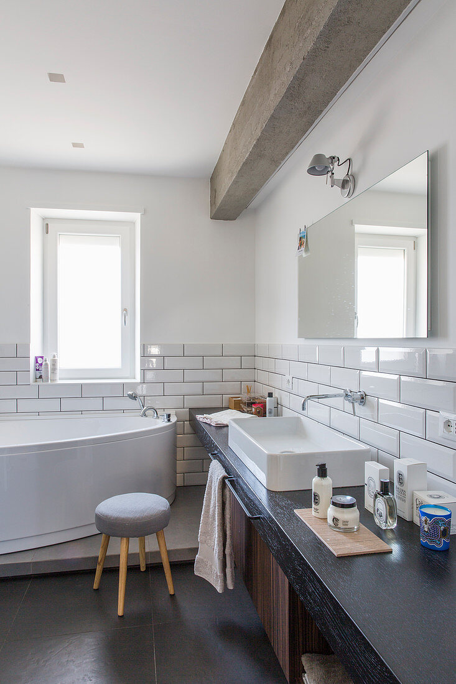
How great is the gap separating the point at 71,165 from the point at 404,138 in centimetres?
268

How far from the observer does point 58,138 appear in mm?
3016

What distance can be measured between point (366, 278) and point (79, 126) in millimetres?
2077

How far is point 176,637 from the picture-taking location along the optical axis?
2.05m

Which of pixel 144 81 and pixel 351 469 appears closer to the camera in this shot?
pixel 351 469

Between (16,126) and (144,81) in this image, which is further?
(16,126)

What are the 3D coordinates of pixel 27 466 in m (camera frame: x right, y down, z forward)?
(-1.19, 0.74, 2.68)

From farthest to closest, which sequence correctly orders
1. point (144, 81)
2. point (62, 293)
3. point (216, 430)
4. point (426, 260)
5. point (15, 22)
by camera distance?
point (62, 293)
point (216, 430)
point (144, 81)
point (15, 22)
point (426, 260)

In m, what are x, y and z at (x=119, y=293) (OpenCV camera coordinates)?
(-0.93, -0.42, 3.91)

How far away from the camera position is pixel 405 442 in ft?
5.30

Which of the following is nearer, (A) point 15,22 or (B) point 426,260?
(B) point 426,260

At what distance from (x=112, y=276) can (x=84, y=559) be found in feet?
7.37

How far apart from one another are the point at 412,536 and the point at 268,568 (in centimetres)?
69

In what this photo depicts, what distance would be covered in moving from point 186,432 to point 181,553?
1162 millimetres

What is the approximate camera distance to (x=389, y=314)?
5.64 ft

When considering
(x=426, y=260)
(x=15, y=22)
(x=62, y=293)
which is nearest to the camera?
(x=426, y=260)

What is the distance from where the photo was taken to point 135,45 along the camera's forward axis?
6.69 feet

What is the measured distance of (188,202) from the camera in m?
3.77

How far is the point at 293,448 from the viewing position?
2.24 meters

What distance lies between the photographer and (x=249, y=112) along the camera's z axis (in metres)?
2.34

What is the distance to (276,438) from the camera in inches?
94.2

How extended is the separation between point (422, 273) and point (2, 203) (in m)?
3.21

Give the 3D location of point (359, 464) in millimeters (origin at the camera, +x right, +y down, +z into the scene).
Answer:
(494, 458, 1699)
